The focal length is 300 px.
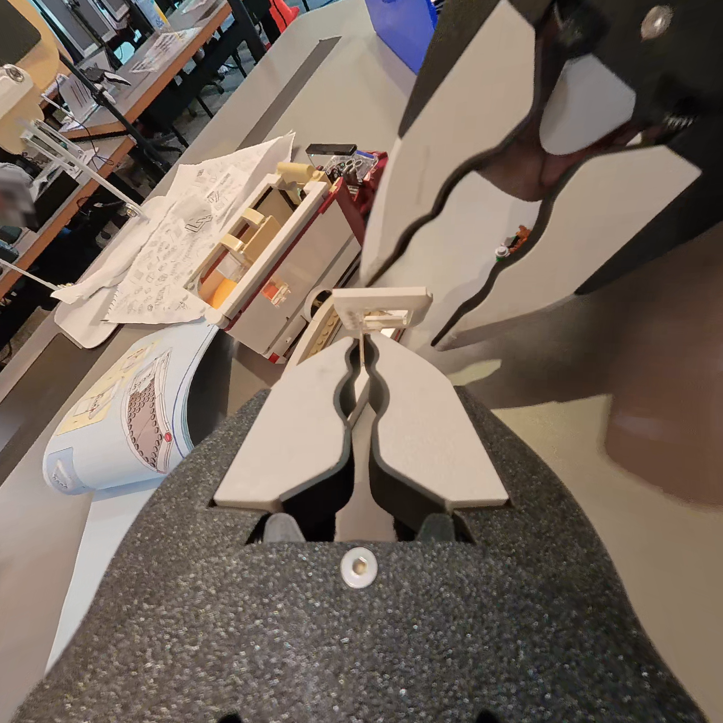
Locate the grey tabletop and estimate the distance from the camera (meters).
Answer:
(548, 430), 0.152 meters

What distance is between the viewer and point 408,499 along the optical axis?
0.222 feet

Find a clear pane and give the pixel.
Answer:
(385, 311)

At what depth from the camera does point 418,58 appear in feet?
0.975

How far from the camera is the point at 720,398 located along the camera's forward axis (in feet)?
0.434

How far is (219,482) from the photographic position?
6.7 centimetres

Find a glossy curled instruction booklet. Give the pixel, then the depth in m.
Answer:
[129,411], 0.210 m

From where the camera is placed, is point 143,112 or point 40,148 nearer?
point 40,148

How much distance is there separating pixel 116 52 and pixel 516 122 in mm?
4720

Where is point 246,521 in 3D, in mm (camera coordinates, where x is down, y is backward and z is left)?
(32, -60, 23)

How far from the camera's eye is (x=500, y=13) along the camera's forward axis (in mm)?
84

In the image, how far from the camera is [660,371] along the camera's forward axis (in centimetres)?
14.4

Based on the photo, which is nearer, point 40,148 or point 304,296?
point 304,296

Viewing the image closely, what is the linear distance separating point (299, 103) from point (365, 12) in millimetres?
200

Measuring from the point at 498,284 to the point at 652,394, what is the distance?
101 millimetres

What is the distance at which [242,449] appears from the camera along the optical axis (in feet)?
0.246

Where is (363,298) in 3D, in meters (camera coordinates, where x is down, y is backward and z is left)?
(-0.025, -0.119, -0.001)

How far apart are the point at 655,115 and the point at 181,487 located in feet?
0.506

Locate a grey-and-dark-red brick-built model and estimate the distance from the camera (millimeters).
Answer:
(281, 250), 188 millimeters

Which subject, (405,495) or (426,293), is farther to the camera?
(426,293)

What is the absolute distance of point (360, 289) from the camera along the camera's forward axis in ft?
0.389
